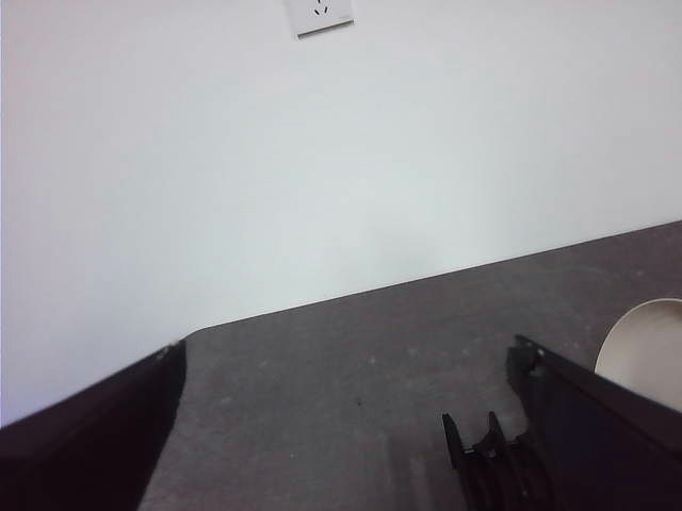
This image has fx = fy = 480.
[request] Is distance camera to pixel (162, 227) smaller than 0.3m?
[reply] no
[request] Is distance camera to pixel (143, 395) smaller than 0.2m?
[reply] yes
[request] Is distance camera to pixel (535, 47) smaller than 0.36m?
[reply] no
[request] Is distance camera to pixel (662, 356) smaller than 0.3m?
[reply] no
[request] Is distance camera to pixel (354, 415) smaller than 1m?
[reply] yes
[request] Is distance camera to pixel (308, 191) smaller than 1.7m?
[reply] yes
